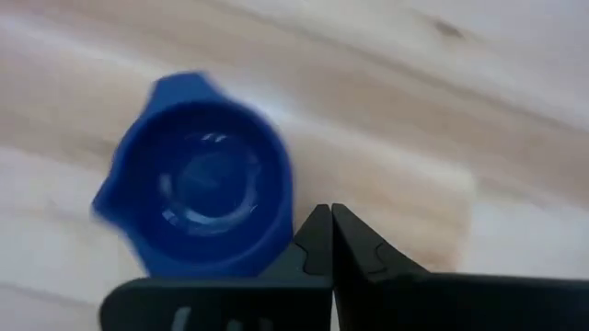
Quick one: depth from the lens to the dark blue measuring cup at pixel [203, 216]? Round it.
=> ~4 inches
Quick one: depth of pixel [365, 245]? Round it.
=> ~3 inches
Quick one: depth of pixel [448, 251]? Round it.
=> ~5 inches
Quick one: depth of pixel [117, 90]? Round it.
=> ~4 inches
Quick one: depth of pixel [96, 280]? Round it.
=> ~4 inches
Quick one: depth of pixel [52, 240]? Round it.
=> ~4 inches
